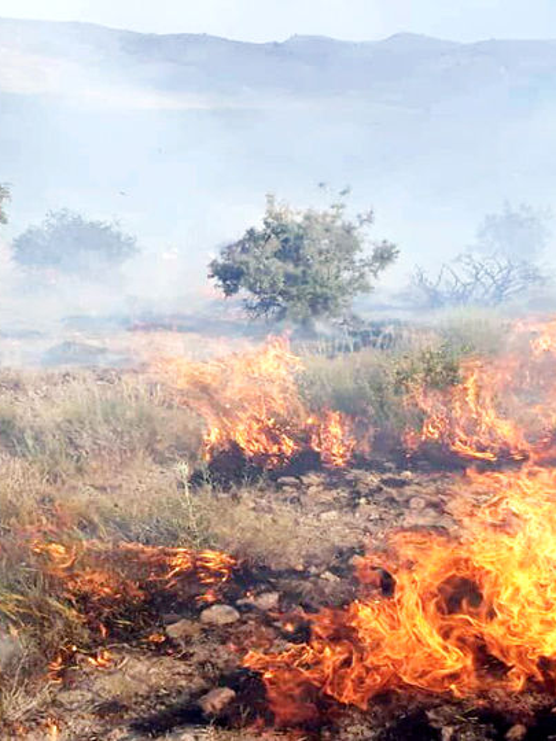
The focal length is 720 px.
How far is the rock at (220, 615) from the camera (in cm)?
476.6
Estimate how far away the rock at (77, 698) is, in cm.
401.2
